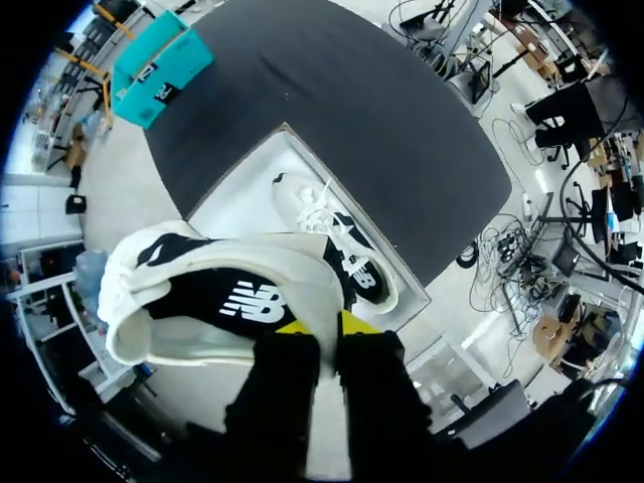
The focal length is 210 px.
(1) need distance the surface at (482,156) to the surface at (176,153)
No need to be exact.
Solution: 75 centimetres
(2) Work out how far the surface at (486,119) is from the camera's viewpoint. No need to be exact.
Solution: 106 centimetres
(3) Along the viewing direction, how far away is the surface at (176,153)? No need to be exact.
Solution: 40 centimetres
(4) I'd like the distance from the camera to the shoebox seen at (253,186). No need to be exact.
Solution: 40 centimetres
(5) Which is at a greater distance from the camera, the sneaker seen at (210,302) or the surface at (430,194)?
Solution: The surface at (430,194)
(6) Which one is more distant from the lens: the surface at (482,156) or the surface at (257,303)?
Solution: The surface at (482,156)
